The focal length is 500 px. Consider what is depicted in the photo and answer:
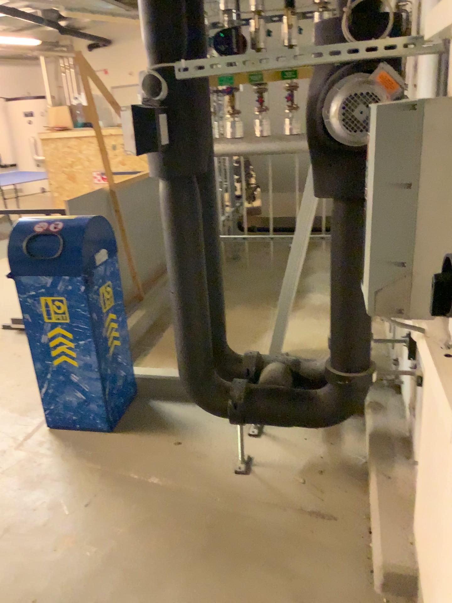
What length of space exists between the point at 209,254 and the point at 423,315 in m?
1.14

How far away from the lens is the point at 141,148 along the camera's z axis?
5.29 ft

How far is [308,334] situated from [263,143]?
137 cm

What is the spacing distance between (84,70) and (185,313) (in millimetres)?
2601

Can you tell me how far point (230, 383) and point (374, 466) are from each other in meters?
0.68

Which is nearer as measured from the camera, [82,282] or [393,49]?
[393,49]

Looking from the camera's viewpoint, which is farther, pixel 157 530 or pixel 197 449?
pixel 197 449

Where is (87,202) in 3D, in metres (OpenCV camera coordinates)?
(-1.06, -0.71, 3.85)

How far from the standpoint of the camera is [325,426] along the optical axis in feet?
6.99

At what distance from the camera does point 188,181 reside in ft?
5.99

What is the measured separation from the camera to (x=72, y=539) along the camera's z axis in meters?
1.92

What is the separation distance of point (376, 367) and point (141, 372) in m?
1.32

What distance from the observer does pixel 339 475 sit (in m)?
2.16

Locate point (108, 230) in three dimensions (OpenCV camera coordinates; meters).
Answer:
(-0.56, -0.31, 2.42)

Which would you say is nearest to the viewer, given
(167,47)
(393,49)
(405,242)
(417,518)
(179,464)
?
(405,242)

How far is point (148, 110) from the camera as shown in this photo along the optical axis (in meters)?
1.60

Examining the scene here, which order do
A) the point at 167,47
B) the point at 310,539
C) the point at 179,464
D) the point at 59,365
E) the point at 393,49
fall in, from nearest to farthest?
the point at 393,49 < the point at 167,47 < the point at 310,539 < the point at 179,464 < the point at 59,365

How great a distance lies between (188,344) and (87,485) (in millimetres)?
830

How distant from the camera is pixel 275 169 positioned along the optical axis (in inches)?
149

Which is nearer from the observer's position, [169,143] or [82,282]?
[169,143]

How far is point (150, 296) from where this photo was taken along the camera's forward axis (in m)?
4.08

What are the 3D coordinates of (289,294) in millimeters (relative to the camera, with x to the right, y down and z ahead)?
(396, -3, 3064)

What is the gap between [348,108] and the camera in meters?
1.28
